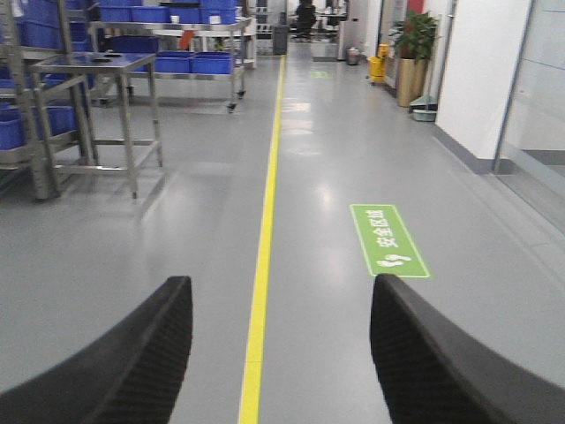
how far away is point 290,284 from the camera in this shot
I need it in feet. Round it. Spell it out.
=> six feet
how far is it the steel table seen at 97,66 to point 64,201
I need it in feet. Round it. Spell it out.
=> three feet
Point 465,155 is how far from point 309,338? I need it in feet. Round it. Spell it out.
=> eight feet
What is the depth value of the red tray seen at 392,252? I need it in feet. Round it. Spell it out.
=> no red tray in view
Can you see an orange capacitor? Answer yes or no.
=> no
